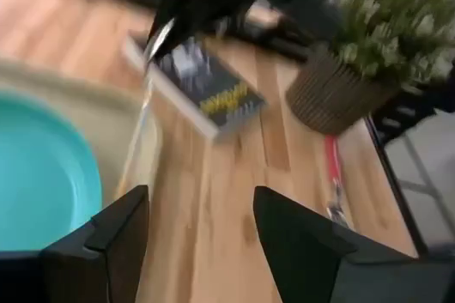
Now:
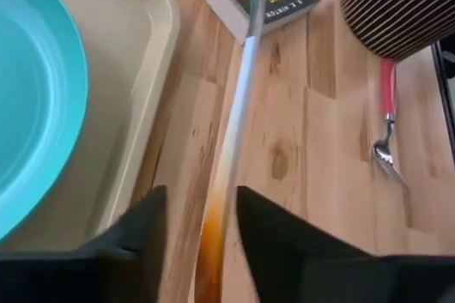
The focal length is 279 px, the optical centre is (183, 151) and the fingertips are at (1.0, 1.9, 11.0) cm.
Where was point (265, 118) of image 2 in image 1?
[234, 197]
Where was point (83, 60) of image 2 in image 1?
[96, 167]
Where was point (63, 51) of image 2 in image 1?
[81, 166]
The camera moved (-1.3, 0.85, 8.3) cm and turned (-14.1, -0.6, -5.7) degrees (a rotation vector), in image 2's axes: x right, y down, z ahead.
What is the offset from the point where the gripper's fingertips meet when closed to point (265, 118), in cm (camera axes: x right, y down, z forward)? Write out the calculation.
In image 1: (234, 197)
Lens distortion: small
Without the rotation = (234, 197) rotated by (14.1, 0.6, 5.7) degrees = (235, 133)
Disparity in x = 235 − 265 = -30 px
Pixels from centre = 235 − 183 = 52 px
Depth = (focal length × move right − pixels from centre × move ahead) ÷ disparity = (279 × (-1.3) − 52 × 8.3) ÷ (-30) = (-362.7 − 431.6) ÷ (-30) = -794.3 ÷ (-30) = 26.5 cm
Right of the camera = (x − centre x) × depth ÷ focal length = (265 − 183) × 26.5 ÷ 279 = 7.8 cm
Down from the camera = (y − centre y) × depth ÷ focal length = (118 − 151) × 26.5 ÷ 279 = -3.1 cm
Offset = (right, down, depth) − fingertips = (7.8, -3.1, 26.5) − (1.0, 1.9, 11.0) = (6.8, -5.0, 15.5) cm
Between the fingers? no
